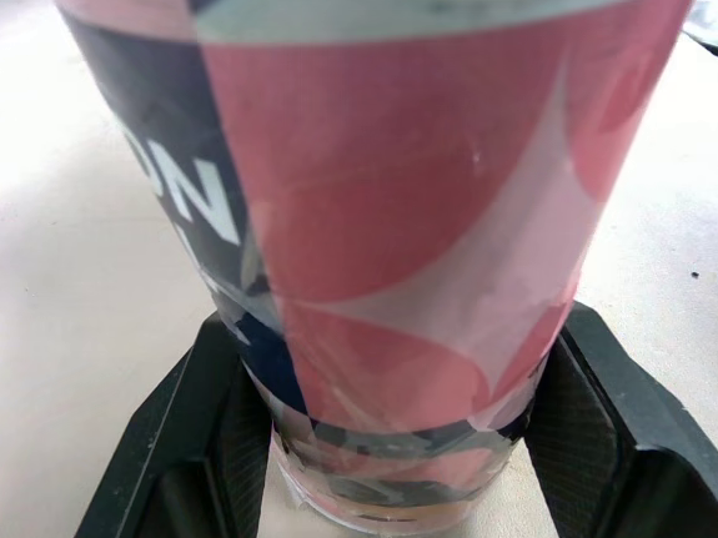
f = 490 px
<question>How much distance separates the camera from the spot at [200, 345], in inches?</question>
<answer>Roughly 2.7 inches.</answer>
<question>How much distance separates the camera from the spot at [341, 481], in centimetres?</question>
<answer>7.1 centimetres or so.</answer>
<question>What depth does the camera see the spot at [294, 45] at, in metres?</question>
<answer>0.037 metres from the camera.</answer>
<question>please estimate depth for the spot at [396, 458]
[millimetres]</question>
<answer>About 64 millimetres from the camera.</answer>
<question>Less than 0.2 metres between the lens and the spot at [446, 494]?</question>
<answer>yes</answer>
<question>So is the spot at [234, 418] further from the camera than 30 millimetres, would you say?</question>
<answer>yes</answer>
